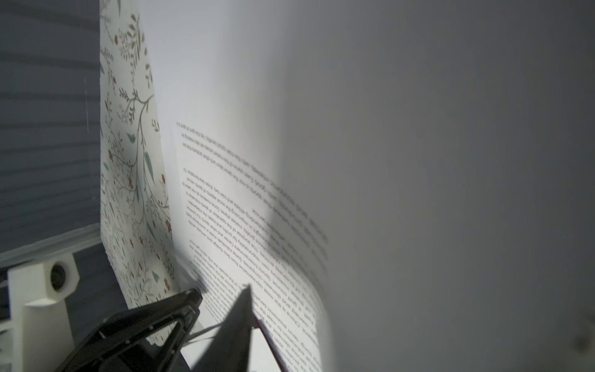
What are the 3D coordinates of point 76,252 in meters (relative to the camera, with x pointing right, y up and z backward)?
(-0.648, -0.203, -0.641)

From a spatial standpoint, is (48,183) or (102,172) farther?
(48,183)

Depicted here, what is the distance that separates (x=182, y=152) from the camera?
0.513 ft

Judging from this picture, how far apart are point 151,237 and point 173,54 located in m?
0.23

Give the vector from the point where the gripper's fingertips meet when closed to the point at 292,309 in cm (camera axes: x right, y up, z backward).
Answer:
(0.4, -1.6, -2.2)

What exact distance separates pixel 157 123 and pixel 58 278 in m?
0.14

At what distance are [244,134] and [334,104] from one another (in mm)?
51

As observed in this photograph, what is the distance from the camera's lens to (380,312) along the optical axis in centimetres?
8.1

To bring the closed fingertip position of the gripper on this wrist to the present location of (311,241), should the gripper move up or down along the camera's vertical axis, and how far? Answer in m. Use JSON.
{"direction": "up", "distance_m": 0.025}

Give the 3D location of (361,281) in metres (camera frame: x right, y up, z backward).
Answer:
(0.029, -0.037, -0.083)

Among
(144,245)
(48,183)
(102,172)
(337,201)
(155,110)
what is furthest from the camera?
(48,183)

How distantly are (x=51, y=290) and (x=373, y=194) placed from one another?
230 mm

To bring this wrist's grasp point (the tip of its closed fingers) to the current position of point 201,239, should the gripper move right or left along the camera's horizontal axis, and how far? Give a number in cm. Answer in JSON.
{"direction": "left", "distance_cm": 6.9}

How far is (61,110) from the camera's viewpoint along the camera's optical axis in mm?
310

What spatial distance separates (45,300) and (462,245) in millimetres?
246

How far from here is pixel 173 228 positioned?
0.686 feet

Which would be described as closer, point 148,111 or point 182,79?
point 182,79

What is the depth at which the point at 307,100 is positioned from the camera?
0.261ft

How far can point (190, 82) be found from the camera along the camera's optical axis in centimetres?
12.8

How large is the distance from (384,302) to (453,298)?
0.02 meters

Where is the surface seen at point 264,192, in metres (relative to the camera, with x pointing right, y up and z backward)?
(-0.012, -0.005, -0.108)

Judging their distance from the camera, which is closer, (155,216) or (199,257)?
(199,257)

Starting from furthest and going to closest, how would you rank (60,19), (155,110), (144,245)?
(144,245) > (60,19) > (155,110)

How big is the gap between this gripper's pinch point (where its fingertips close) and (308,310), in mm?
21

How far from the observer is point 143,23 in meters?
0.15

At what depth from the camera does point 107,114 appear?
0.26m

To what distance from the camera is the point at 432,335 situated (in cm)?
7.0
